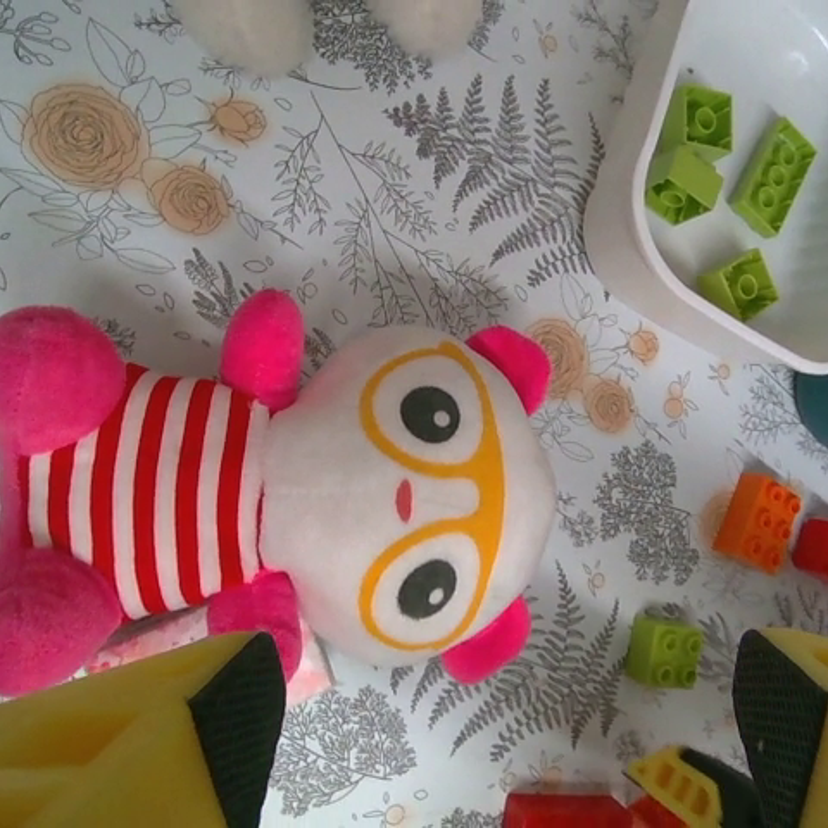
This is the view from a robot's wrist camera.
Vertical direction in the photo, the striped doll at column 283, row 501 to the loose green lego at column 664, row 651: down.
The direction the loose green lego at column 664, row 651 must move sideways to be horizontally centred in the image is left.
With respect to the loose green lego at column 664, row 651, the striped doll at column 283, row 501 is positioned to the left in the frame.
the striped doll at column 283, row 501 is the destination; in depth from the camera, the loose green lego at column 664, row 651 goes closer
